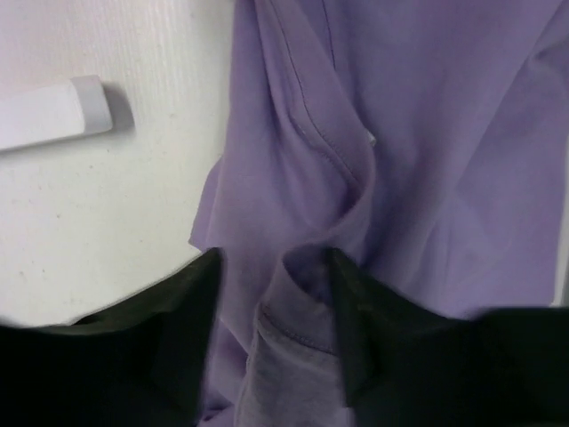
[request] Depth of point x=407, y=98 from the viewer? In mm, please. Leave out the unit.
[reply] 157
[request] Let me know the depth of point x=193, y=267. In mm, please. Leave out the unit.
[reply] 119
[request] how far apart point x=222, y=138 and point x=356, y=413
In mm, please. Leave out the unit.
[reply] 166
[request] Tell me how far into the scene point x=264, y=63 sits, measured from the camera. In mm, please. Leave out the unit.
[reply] 156
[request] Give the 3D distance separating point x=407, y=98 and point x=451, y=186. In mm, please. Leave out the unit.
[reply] 44
